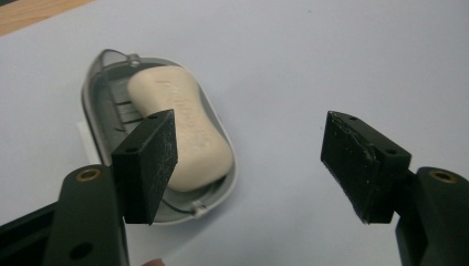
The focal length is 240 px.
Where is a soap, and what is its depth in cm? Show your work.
Position in the image: (163, 89)
Opposite edges: (156, 67), (207, 184)
Span in the image = √((207 − 156)² + (184 − 67)²) = 128 px
Physical span ≈ 9.4 cm
Distance = focal length × physical span / span in the image = 240 × 9.4 / 128 = 17.6 cm
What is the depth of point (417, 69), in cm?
25.3
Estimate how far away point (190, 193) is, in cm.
17.3
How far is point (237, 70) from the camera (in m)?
0.237
